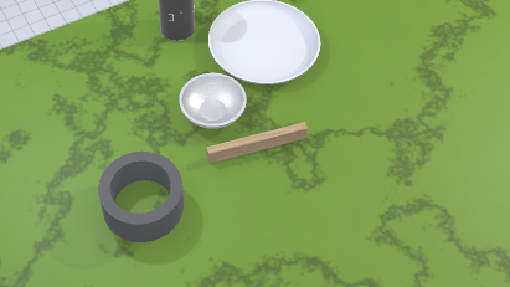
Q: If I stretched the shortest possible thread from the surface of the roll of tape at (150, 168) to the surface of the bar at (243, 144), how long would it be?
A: roughly 5.5 cm
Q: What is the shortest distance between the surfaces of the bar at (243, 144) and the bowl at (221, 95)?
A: roughly 2.6 cm
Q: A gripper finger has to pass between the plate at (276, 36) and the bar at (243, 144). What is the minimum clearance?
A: roughly 7.9 cm
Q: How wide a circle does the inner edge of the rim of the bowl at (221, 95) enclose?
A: roughly 8.6 cm
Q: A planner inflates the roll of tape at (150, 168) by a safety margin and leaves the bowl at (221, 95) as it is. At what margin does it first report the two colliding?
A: roughly 7.9 cm
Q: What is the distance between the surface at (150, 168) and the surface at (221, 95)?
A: roughly 17.1 cm
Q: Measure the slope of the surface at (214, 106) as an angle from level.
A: roughly 1°
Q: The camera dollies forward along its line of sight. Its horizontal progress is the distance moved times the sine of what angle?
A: roughly 34°
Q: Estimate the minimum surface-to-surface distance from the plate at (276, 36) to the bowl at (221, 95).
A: roughly 1.3 cm
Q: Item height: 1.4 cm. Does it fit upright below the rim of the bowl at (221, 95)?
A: yes
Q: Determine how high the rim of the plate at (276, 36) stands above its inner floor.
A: roughly 1.7 cm
